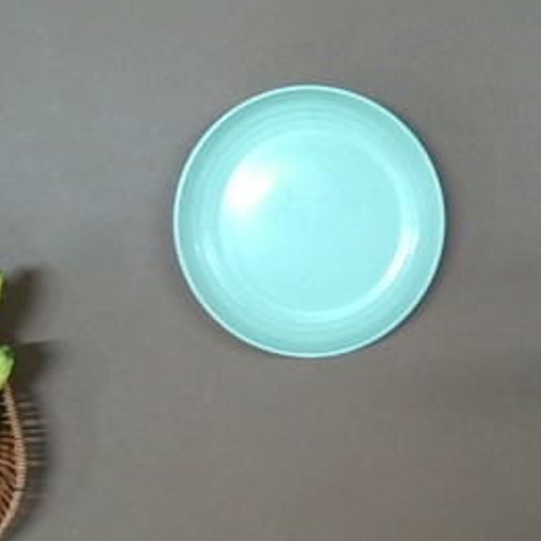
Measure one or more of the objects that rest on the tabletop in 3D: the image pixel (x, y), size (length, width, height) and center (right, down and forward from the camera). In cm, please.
1. turquoise plate: [310, 221]; [19.4, 19.4, 2.0]; [2.9, -3.5, 60.5] cm

